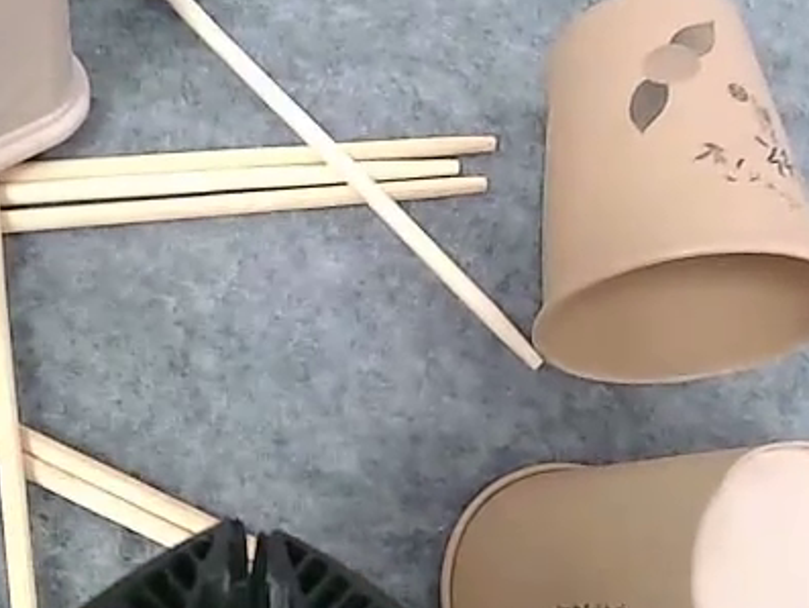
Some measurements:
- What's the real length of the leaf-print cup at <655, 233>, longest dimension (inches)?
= 4.1
